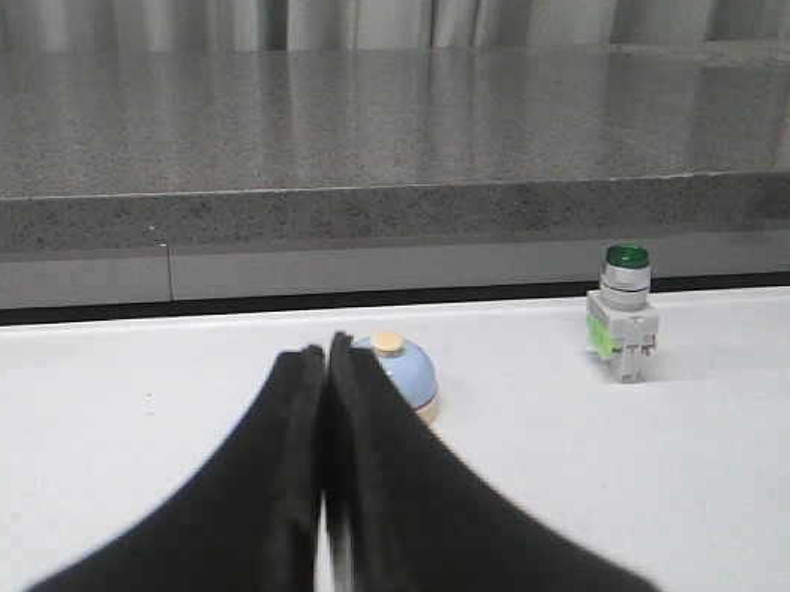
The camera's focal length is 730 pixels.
Q1. If you measured the green-capped switch at (624, 330) with a tape, what would you get along its longest side? No need to be exact.
A1. about 85 millimeters

Q2. teleop here, will the green-capped switch at (624, 330) fit between the pads at 53 millimeters open?
A2. yes

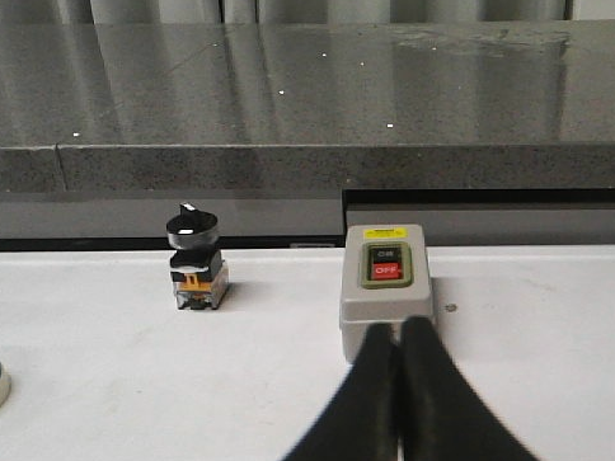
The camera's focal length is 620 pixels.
Q3. If you measured the black-knobbed switch at (198, 259) with a tape, what would you get along its longest side? No need to be exact.
A3. about 75 millimeters

